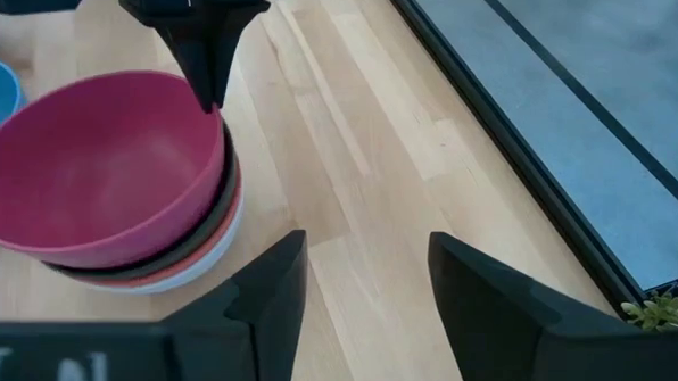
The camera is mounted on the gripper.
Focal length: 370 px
What's the depth to the spot at pixel x=611, y=191?
Options: 93.5 cm | 142.4 cm
Answer: 142.4 cm
Compute the depth of the spot at pixel x=499, y=355 in camera coordinates.
Options: 7.0 cm | 3.4 cm
Answer: 7.0 cm
What's the distance from my viewpoint to the spot at pixel x=633, y=118?
Options: 163.1 cm | 107.2 cm
Answer: 163.1 cm
What is the distance between the camera and the spot at pixel x=440, y=214?
Options: 177.4 cm | 37.0 cm | 62.4 cm | 105.2 cm
Answer: 37.0 cm
The spot at pixel x=623, y=80 is how far from the camera?
Options: 175.9 cm | 362.4 cm
Answer: 175.9 cm
is the camera less than 10 cm away from the spot at pixel x=75, y=163
Options: No | Yes
Answer: No
